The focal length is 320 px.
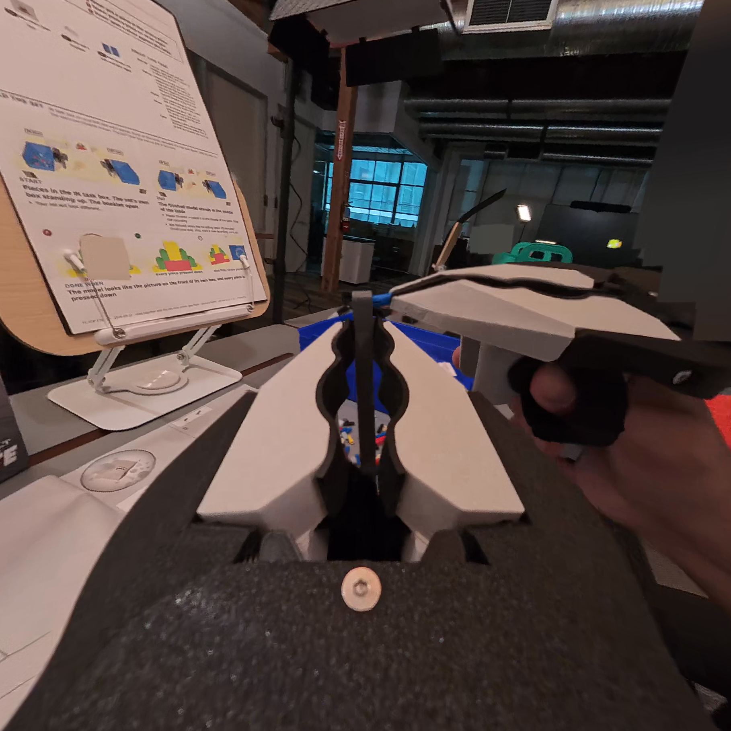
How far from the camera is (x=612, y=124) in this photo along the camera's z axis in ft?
14.987

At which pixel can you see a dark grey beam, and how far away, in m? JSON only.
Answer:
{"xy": [363, 374], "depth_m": 0.144}

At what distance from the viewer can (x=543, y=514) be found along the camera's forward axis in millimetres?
65

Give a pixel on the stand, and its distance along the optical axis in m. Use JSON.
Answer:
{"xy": [31, 312], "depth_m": 0.312}

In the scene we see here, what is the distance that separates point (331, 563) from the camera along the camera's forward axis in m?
0.053

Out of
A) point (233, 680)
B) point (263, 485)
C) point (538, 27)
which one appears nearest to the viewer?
point (233, 680)

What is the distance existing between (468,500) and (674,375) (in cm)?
9.6

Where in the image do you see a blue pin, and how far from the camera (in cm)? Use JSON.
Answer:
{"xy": [381, 299], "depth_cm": 13.1}

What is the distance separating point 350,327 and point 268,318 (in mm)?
3340

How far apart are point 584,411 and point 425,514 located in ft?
0.302

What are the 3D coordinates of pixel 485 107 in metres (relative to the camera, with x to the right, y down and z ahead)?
(1.728, -3.711, 4.626)

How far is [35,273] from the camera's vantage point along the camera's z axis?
31.8cm

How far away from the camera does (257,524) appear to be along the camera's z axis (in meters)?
0.063

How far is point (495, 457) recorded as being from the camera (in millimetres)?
76

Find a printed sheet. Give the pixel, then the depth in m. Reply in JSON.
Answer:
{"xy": [106, 166], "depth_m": 0.377}

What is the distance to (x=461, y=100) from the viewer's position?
4.642m

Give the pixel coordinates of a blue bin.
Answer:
(423, 345)

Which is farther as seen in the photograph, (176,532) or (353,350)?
(353,350)

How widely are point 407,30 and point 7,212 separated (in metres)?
0.791

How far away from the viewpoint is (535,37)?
262.2 cm

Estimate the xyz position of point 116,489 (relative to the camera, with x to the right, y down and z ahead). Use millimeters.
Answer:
(-250, 124, 327)
